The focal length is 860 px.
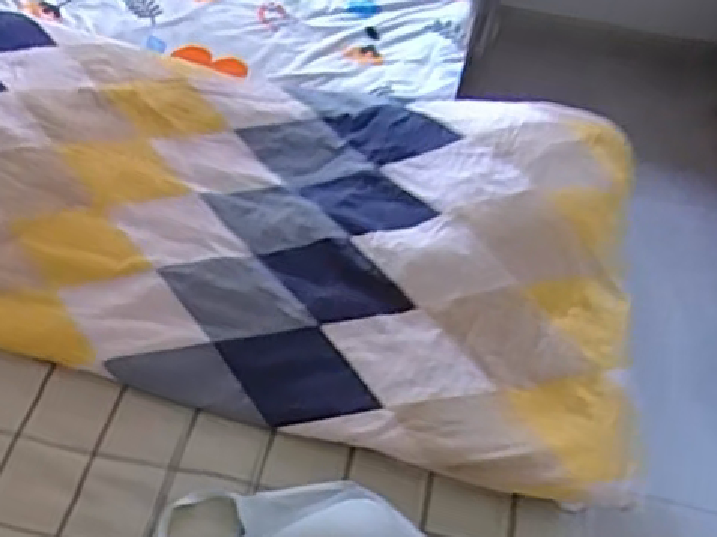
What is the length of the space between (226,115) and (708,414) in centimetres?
114.5

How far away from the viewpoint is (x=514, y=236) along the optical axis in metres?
1.132

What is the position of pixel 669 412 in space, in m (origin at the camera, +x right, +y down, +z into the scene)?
(0.617, 0.287, 1.786)

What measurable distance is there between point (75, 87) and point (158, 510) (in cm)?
66.6

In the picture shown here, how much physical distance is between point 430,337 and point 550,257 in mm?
204

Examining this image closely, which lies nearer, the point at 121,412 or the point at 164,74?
the point at 121,412

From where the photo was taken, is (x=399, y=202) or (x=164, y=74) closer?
(x=399, y=202)

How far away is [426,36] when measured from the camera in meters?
1.597

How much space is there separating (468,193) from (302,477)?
1.421ft

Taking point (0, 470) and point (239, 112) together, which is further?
point (239, 112)

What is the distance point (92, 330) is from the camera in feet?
3.400

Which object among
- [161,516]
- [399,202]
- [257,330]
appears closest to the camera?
[161,516]

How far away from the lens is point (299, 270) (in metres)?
1.106

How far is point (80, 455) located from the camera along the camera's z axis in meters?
0.998

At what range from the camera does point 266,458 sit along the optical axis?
39.49 inches

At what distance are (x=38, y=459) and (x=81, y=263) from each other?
0.826ft

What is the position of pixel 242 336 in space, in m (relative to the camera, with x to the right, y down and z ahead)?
(-0.143, 0.083, 1.053)

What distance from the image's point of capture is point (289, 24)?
1583 mm

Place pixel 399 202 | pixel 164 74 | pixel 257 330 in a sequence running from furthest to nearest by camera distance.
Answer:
pixel 164 74 → pixel 399 202 → pixel 257 330

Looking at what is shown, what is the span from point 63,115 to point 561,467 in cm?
83.5

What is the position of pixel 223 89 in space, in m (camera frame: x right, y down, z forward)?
(-0.208, -0.274, 1.303)

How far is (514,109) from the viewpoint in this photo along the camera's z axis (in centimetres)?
124.7

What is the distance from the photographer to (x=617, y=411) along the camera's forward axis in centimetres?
100.2
